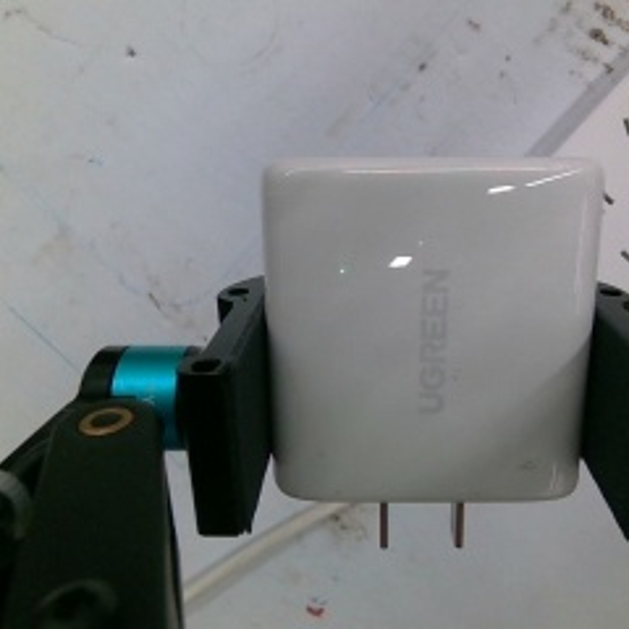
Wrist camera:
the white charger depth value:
0.084 m
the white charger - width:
0.049 m
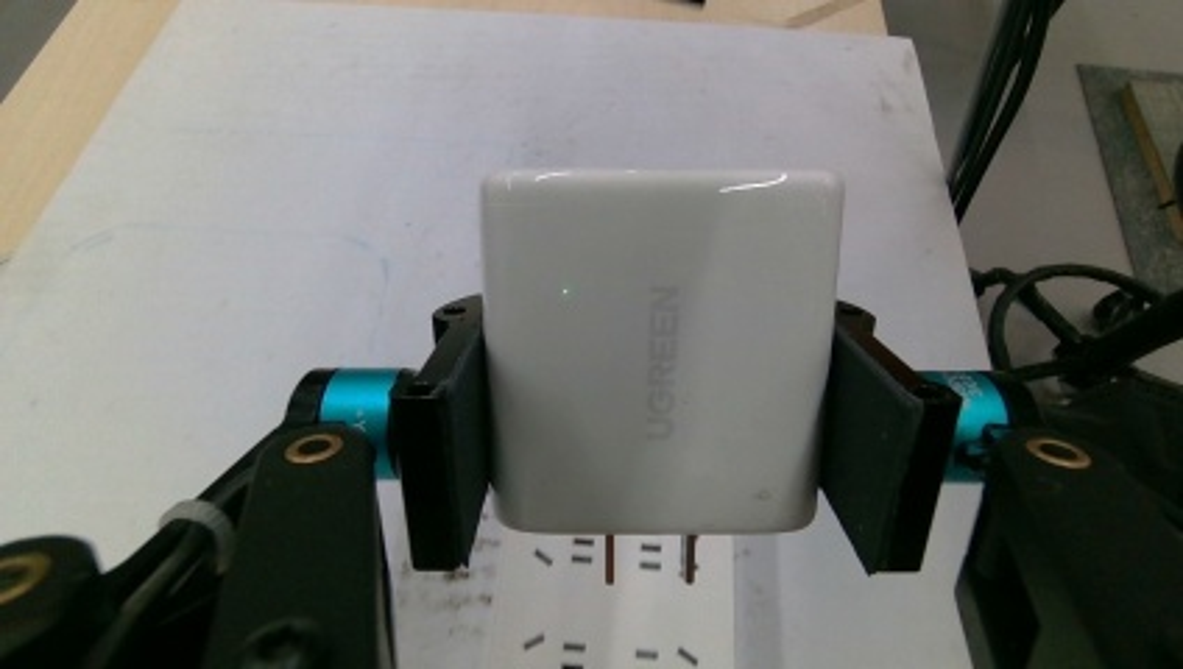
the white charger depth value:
0.082 m
